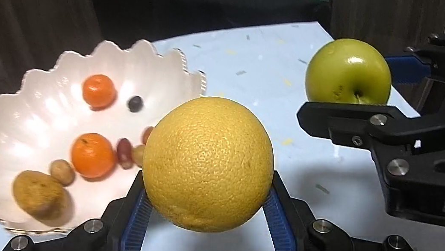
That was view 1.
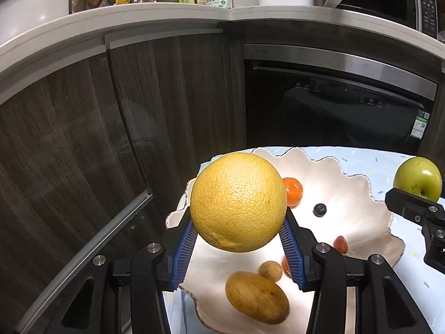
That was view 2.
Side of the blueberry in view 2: right.
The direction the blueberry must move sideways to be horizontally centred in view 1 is right.
